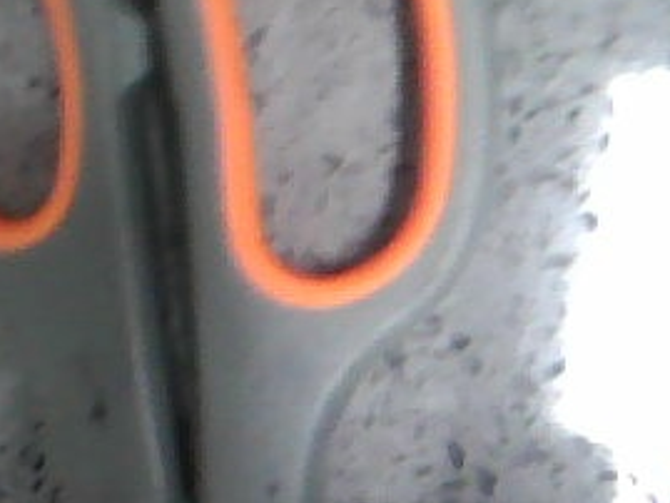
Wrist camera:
Query: Judge whether the point at (317, 242) lies more than 0.07 m away from the camera. (Y/N)
Result: Y
Query: Checking: how far is the point at (621, 185) from my camera right now, in m? A rough figure will do.
Result: 0.14 m from the camera.
Query: Could you tell me how far apart the point at (402, 100) and the point at (255, 314) really are, in m? A rough figure will do.
Result: I get 0.03 m.
